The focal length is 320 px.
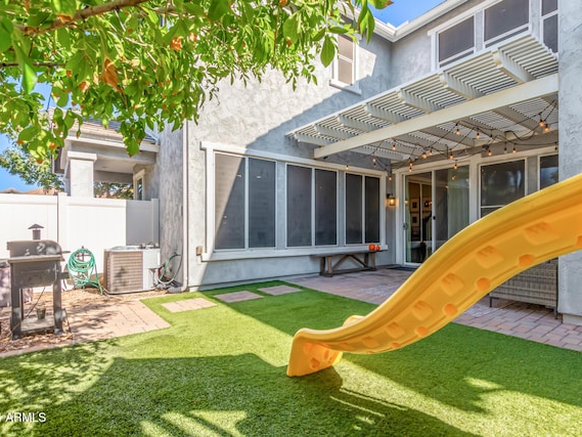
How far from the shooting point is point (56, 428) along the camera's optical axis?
2.25 m

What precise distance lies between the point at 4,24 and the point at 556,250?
244cm

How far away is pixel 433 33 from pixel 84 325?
1072 cm

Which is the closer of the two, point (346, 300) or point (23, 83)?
point (23, 83)

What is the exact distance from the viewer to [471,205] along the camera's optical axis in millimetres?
7871

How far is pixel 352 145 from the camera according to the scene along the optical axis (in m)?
7.50

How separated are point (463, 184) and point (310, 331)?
721 cm

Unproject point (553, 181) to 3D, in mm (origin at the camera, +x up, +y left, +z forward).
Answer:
(762, -5449, 6477)

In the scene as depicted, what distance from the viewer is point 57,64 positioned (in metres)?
2.31

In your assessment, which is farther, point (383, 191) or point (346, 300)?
point (383, 191)

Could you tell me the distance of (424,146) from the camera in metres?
7.98

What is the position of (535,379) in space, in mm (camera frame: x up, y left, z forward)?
(-1459, -2223, 2846)

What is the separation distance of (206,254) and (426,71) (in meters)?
8.11

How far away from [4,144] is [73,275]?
22423 millimetres

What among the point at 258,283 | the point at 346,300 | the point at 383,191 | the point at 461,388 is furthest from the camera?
the point at 383,191

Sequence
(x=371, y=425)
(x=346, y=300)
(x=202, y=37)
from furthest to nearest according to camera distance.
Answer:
1. (x=346, y=300)
2. (x=202, y=37)
3. (x=371, y=425)

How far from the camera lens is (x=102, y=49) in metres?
1.40

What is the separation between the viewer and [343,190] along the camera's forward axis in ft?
29.4

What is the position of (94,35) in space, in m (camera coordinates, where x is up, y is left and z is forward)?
(0.93, 1.00, 1.67)

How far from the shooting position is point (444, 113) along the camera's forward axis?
223 inches

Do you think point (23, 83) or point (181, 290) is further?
point (181, 290)

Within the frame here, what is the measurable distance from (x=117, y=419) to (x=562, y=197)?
3030 mm

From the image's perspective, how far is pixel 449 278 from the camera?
1.80 metres
